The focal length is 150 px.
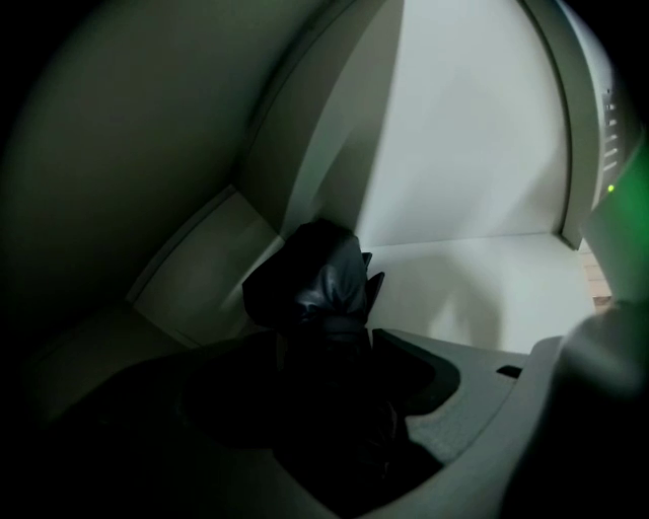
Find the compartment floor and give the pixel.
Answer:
[486, 285]

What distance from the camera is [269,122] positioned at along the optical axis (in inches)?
4.91

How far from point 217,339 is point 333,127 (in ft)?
1.220

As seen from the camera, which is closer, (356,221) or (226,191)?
(356,221)

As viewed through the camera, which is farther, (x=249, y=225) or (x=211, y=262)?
(x=249, y=225)

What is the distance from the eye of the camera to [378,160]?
0.111 meters

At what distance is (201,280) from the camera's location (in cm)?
23.1

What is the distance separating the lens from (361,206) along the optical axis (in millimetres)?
160

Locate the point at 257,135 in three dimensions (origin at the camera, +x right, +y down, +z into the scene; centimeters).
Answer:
(-8.2, -14.8, 14.5)

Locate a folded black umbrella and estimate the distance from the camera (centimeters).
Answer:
(319, 285), 8.3 centimeters

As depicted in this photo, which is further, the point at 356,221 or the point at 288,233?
the point at 288,233

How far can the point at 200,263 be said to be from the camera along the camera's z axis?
23.0 centimetres

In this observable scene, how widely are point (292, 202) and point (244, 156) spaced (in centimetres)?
10.0

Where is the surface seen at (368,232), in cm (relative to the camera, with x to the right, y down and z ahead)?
(5.4, -3.2, 18.6)

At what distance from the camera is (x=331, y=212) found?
0.632 ft

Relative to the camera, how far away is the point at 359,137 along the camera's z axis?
103 millimetres

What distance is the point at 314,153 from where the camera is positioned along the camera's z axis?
135 millimetres

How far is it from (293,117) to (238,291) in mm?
291

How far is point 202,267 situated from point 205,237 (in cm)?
5.4
